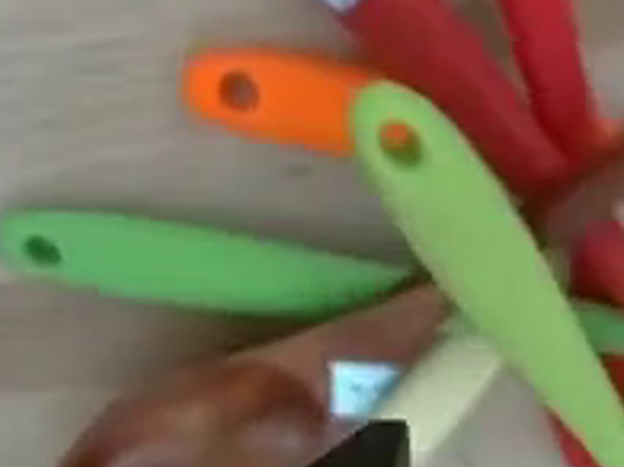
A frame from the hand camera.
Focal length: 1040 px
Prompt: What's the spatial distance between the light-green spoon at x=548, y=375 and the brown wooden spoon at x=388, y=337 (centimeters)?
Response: 3.6 centimetres

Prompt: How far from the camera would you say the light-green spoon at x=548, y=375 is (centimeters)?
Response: 19.7 centimetres

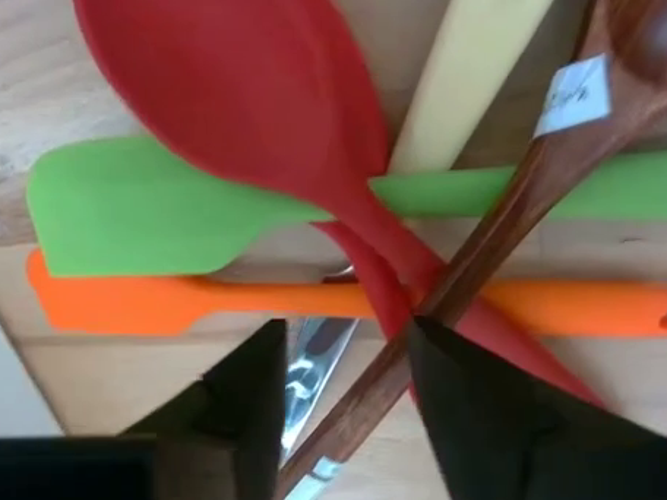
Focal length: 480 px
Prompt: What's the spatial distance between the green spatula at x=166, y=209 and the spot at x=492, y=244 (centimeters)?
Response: 8.0 centimetres

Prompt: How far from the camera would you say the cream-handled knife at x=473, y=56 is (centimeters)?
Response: 10.2 centimetres

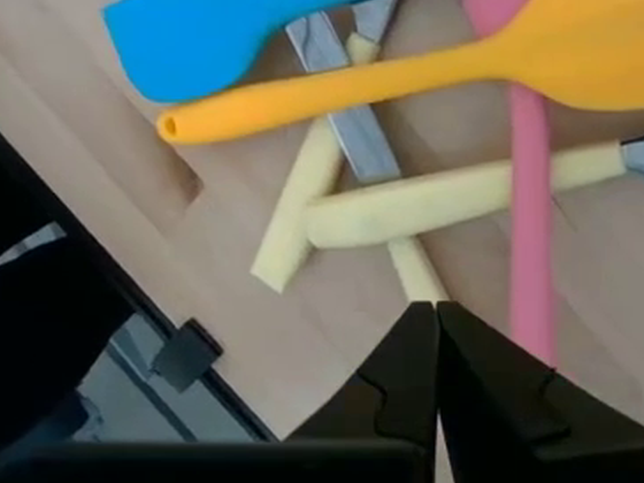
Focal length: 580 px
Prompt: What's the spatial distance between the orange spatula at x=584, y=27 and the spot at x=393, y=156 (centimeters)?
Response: 7.7 centimetres

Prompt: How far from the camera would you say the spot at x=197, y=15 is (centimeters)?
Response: 19.3 centimetres

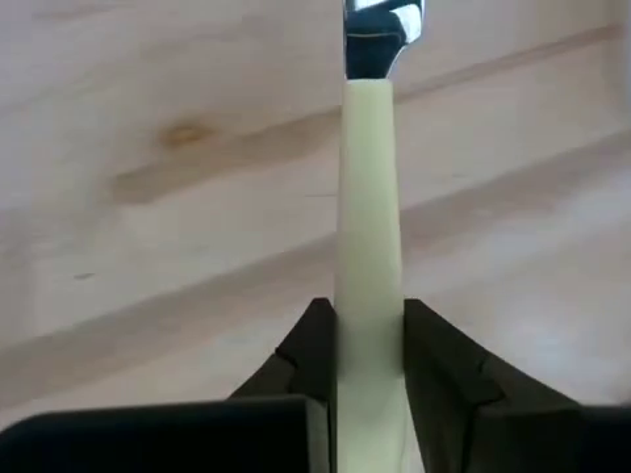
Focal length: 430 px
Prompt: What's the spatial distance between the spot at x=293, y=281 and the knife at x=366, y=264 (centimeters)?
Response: 8.9 centimetres

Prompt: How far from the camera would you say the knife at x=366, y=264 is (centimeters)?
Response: 9.1 centimetres

